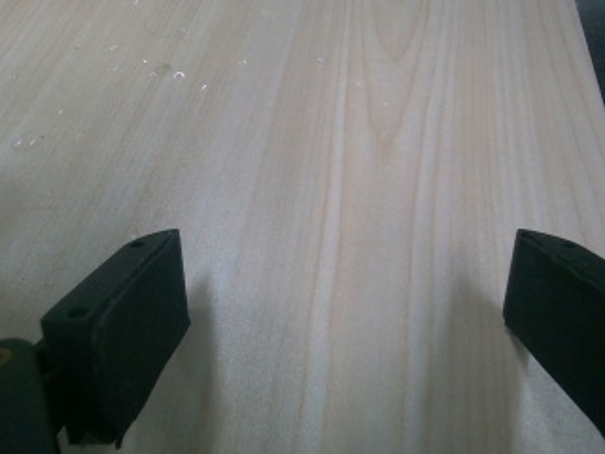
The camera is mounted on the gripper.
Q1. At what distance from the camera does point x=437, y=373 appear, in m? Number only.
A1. 0.096

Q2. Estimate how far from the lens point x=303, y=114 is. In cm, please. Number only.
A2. 13.4

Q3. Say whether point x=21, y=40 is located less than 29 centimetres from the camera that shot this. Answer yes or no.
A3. yes

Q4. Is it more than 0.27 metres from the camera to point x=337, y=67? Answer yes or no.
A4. no

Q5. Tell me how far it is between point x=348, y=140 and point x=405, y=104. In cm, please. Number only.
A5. 2.5

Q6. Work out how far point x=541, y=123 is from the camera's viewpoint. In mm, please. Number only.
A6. 133

